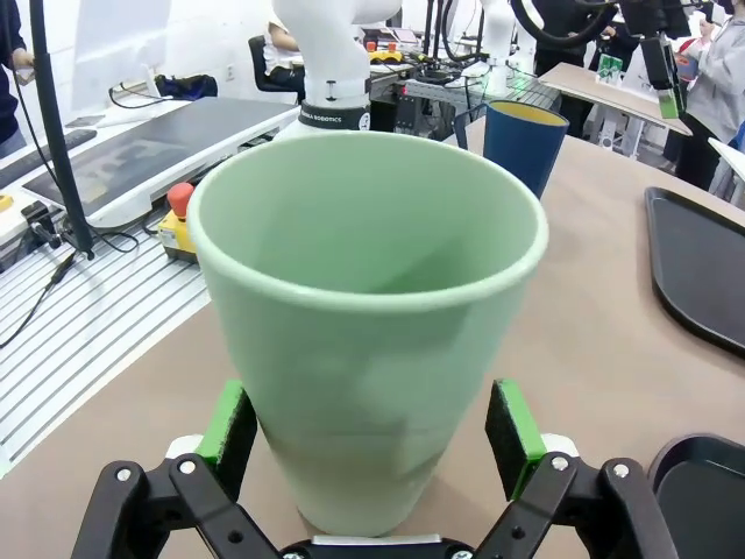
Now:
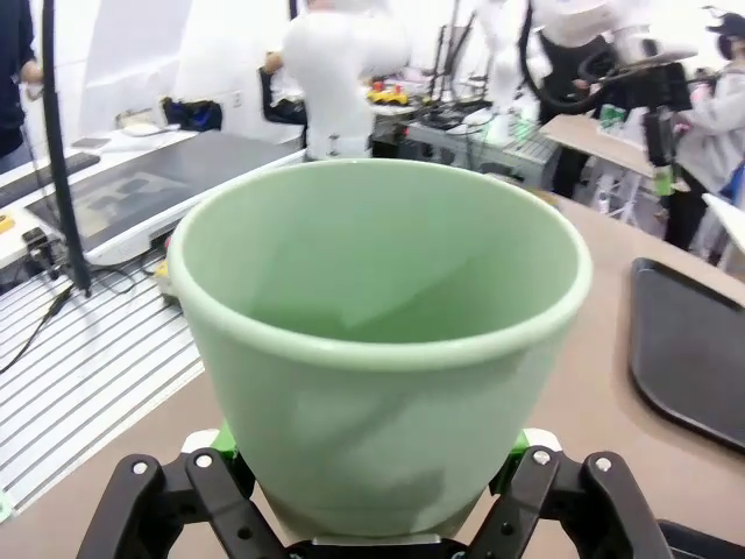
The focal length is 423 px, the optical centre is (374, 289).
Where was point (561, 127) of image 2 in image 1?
[560, 76]
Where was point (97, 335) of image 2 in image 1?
[102, 296]
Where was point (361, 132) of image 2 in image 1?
[360, 76]
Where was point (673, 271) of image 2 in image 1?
[684, 200]
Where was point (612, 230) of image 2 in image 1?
[621, 164]
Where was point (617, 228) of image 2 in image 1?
[625, 163]
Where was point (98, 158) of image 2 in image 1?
[94, 133]
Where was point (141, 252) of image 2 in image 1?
[143, 212]
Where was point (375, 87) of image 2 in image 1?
[369, 48]
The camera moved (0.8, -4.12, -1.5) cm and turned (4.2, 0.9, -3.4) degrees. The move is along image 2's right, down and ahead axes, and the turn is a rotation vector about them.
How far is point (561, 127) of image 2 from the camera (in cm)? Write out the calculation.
Same point in image 1: (560, 76)
Lens distortion: too large to triangulate
Depth ≈ 151.6 cm
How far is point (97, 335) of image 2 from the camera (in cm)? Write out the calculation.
Same point in image 1: (102, 296)
Lens distortion: too large to triangulate
Depth ≈ 50.5 cm
